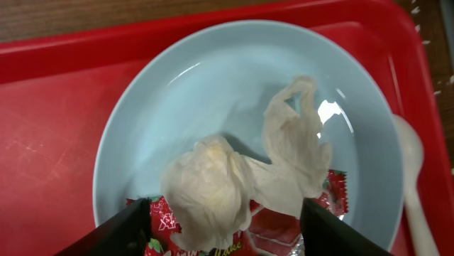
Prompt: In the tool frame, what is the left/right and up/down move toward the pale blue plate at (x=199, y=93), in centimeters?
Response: Left 1.6 centimeters / up 2.9 centimeters.

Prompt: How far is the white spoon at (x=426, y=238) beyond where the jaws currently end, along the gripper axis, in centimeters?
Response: 4.8 centimeters.

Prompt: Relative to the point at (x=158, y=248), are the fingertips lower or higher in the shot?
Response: Higher.

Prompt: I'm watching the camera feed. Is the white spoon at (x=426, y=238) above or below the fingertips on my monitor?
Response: Below.

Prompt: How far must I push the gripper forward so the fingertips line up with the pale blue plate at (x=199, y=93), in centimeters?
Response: 6.5 centimeters.

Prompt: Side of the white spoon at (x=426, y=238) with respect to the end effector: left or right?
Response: Right.

